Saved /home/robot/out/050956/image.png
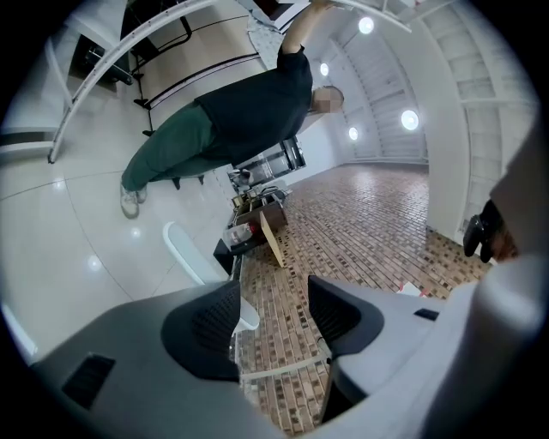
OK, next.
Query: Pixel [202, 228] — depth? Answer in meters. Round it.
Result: Approx. 1.5 m
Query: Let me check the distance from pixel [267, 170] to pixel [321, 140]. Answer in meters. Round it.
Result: Approx. 3.0 m
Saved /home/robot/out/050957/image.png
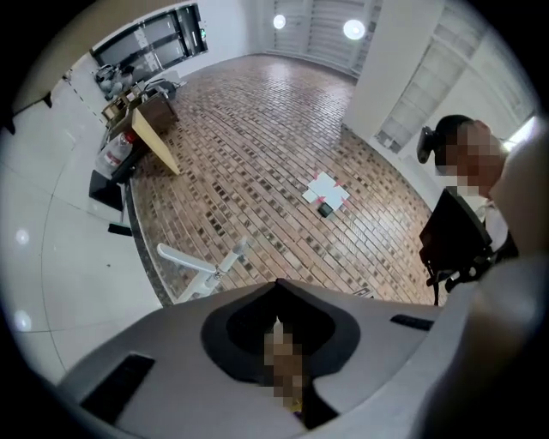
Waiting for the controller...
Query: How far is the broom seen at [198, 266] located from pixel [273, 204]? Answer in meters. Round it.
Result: Approx. 0.8 m
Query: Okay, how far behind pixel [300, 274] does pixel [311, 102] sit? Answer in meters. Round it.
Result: Approx. 0.6 m
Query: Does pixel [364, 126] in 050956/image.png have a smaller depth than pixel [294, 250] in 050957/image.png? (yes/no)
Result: No
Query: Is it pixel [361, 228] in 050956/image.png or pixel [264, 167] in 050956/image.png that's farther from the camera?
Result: Pixel [264, 167] in 050956/image.png
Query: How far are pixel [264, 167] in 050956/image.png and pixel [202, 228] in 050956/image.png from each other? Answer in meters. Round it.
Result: Approx. 4.8 m
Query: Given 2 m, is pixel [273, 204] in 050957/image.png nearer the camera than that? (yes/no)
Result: Yes
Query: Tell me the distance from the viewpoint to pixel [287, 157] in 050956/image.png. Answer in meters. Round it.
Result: Approx. 5.6 m
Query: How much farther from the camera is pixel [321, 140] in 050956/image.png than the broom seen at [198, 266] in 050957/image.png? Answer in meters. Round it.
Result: 5.3 m
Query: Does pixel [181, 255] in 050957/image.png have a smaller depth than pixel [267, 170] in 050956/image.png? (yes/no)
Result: Yes
